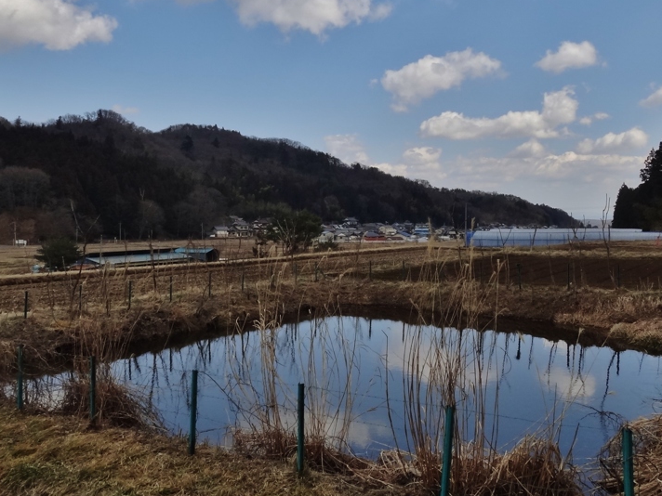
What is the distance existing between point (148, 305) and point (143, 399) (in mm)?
7188

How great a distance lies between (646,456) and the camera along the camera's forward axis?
184 inches

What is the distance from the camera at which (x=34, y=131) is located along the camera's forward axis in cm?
6679

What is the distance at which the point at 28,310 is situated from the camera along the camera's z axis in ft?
38.6

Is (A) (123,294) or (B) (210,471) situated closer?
(B) (210,471)

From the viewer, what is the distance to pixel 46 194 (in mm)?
55350

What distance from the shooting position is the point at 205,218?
57890 millimetres

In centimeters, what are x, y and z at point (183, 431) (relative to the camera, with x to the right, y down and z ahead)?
(-150, 186, 580)

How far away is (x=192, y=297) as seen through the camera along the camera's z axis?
45.6 ft

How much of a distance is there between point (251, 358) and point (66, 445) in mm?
3285

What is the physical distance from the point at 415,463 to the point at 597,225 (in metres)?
6.16

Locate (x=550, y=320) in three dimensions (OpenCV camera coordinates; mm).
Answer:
(5238, 1726, 13268)

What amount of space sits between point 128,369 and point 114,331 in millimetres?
2003

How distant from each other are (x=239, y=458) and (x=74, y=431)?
1.58m

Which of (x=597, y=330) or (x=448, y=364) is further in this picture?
(x=597, y=330)

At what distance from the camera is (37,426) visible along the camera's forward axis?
495 cm

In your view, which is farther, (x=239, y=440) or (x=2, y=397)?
(x=2, y=397)

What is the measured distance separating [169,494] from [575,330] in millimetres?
11080

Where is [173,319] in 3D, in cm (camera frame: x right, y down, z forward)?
(-344, 154, 1232)

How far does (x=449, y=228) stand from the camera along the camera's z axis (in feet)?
15.9

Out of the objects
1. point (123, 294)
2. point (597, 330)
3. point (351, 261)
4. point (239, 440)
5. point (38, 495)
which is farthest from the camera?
point (351, 261)

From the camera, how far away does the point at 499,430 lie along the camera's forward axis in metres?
6.17

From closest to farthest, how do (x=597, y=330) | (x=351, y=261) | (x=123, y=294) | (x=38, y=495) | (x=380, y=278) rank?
(x=38, y=495)
(x=597, y=330)
(x=123, y=294)
(x=380, y=278)
(x=351, y=261)
